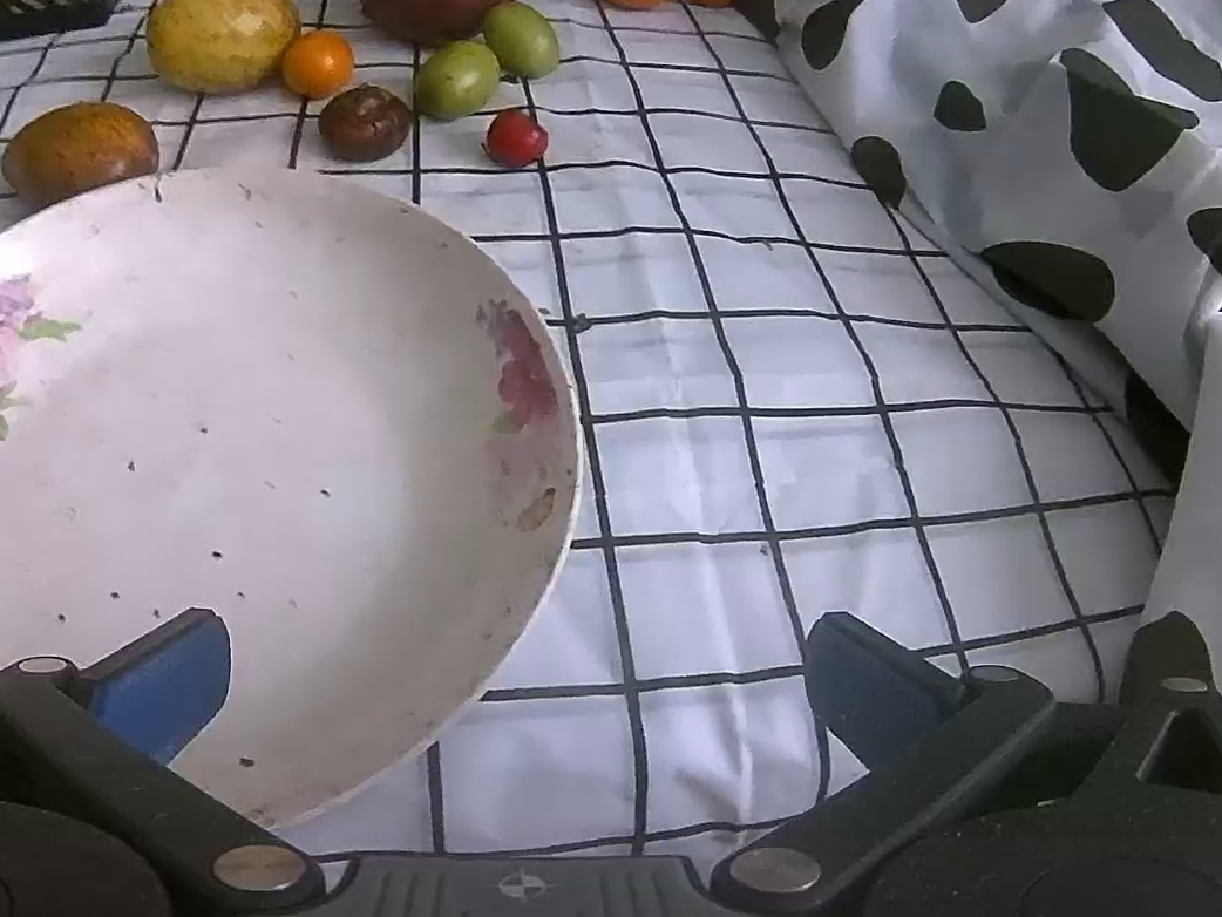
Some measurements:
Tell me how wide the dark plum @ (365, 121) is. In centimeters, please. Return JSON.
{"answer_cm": 3.6}
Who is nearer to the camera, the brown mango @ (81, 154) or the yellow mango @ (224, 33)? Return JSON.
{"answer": "brown mango"}
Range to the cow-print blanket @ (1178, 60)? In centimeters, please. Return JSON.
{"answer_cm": 30.2}
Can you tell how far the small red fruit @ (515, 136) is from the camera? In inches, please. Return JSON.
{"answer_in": 12.4}
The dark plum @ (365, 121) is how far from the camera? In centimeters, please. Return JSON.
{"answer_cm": 30.9}
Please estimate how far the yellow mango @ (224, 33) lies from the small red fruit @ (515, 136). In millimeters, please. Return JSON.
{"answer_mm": 125}
